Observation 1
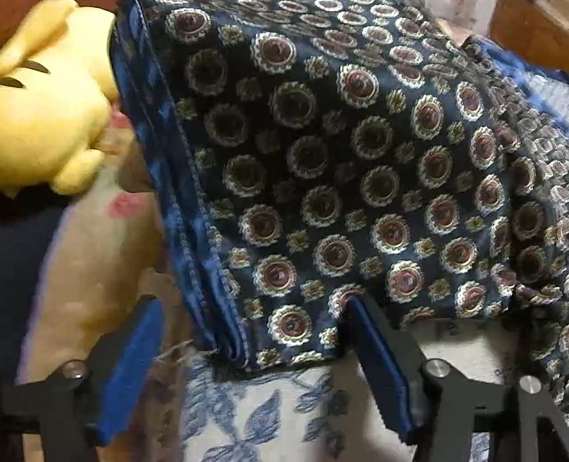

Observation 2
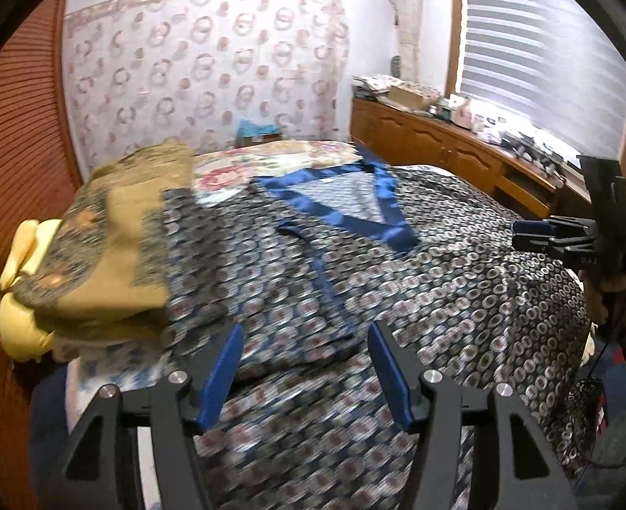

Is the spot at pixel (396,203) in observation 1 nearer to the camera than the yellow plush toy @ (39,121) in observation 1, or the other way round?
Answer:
Pretty sure it's the spot at pixel (396,203) in observation 1.
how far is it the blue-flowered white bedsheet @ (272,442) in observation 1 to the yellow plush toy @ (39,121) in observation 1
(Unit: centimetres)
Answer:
It's about 46.8 centimetres.
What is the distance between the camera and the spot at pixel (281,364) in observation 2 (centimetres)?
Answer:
That's 17.4 centimetres.
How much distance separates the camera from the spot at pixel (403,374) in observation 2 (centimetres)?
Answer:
The spot at pixel (403,374) in observation 2 sits about 7.6 centimetres away.
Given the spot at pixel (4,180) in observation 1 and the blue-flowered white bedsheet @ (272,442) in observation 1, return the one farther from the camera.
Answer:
The farther one is the spot at pixel (4,180) in observation 1.
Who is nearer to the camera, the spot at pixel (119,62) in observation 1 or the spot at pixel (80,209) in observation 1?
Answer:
Going with the spot at pixel (119,62) in observation 1.
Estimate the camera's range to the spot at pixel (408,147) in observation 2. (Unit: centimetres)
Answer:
I'd say 167.3 centimetres.
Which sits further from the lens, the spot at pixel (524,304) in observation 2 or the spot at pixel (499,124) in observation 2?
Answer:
The spot at pixel (499,124) in observation 2 is farther.
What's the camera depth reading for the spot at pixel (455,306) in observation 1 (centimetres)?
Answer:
I'd estimate 11.7 centimetres.
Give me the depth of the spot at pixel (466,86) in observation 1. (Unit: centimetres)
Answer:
11.4 centimetres, roughly.
